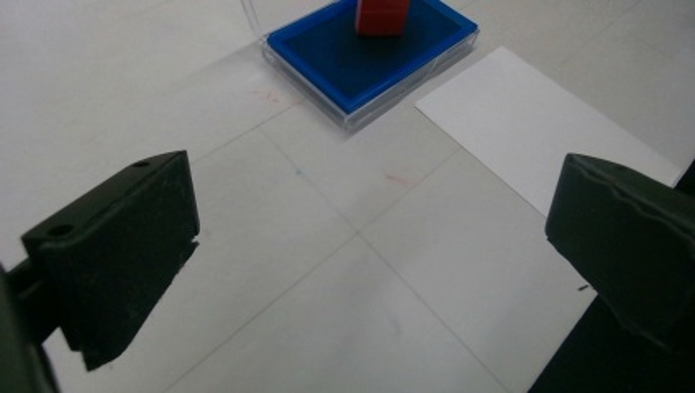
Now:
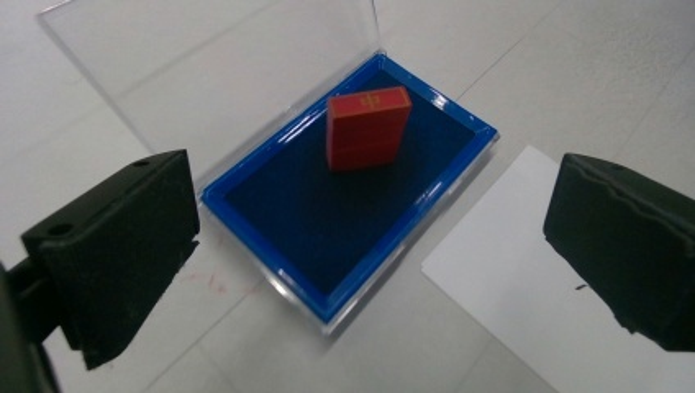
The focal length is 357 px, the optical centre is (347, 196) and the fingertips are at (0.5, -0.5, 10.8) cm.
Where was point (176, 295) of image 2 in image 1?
[244, 101]
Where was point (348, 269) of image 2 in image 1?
[365, 86]
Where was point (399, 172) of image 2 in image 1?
[404, 42]
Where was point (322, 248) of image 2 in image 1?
[347, 74]
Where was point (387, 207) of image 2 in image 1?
[394, 59]
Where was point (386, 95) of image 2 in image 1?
out of view
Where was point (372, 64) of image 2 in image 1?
out of view
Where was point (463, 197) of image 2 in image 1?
[448, 70]
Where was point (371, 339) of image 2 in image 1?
[377, 137]
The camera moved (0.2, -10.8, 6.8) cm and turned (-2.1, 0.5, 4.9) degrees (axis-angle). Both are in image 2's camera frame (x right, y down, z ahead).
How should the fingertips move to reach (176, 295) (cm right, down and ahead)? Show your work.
Match in image 1: (244, 101)
Lens distortion: small
Corrected for the turn = (244, 101) rotated by (2.1, -0.5, -4.9) degrees = (231, 96)
Shift in y = 96 - 295 = -199 px
Pixels from centre = 96 - 196 = -100 px
Depth = (focal length * move down - pixels from centre * move ahead) / shift = (357 * (-10.8) - (-100) * 6.8) / (-199) = (-3855.6 - (-680)) / (-199) = -3175.6 / (-199) = 16.0 cm
Right of the camera = (x - centre x) * depth / focal length = (176 - 347) * 16.0 / 357 = -7.7 cm
Down from the camera = (y - centre y) * depth / focal length = (295 - 196) * 16.0 / 357 = 4.4 cm
From the fingertips = (right, down, depth) - fingertips = (-7.7, 4.4, 16.0) - (0.5, -0.5, 10.8) = (-8.2, 4.9, 5.2) cm
Is that point where the fingertips would close? no
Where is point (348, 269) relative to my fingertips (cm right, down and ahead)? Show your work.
Match in image 1: (365, 86)
Lens distortion: small
Corrected for the turn = (365, 86) rotated by (2.1, -0.5, -4.9) degrees = (352, 71)
Shift in y = 71 - 269 = -198 px
Pixels from centre = 71 - 196 = -125 px
Depth = (focal length * move down - pixels from centre * move ahead) / shift = (357 * (-10.8) - (-125) * 6.8) / (-198) = (-3855.6 - (-850)) / (-198) = -3005.6 / (-198) = 15.2 cm
Right of the camera = (x - centre x) * depth / focal length = (348 - 347) * 15.2 / 357 = 0.0 cm
Down from the camera = (y - centre y) * depth / focal length = (269 - 196) * 15.2 / 357 = 3.1 cm
From the fingertips = (right, down, depth) - fingertips = (0.0, 3.1, 15.2) - (0.5, -0.5, 10.8) = (-0.5, 3.6, 4.4) cm
Is that point where the fingertips would close? no
